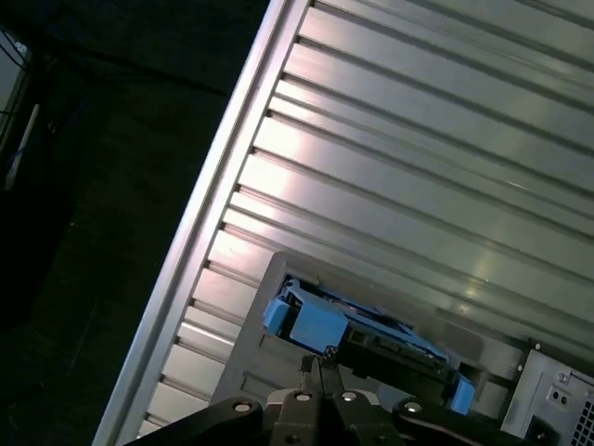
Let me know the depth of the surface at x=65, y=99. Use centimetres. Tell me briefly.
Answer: The distance between the lens and the surface at x=65, y=99 is 114.2 centimetres.
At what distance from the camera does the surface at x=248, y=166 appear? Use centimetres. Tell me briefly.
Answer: In camera coordinates, the surface at x=248, y=166 has a depth of 36.1 centimetres.
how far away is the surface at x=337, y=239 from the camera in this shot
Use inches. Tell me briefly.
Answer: From the viewpoint of this photo, the surface at x=337, y=239 is 14.1 inches away.
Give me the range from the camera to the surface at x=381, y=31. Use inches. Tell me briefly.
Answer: Looking through the camera, the surface at x=381, y=31 is about 14.3 inches away.
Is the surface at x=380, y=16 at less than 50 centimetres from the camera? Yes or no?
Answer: yes
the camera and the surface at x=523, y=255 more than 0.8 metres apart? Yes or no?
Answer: no
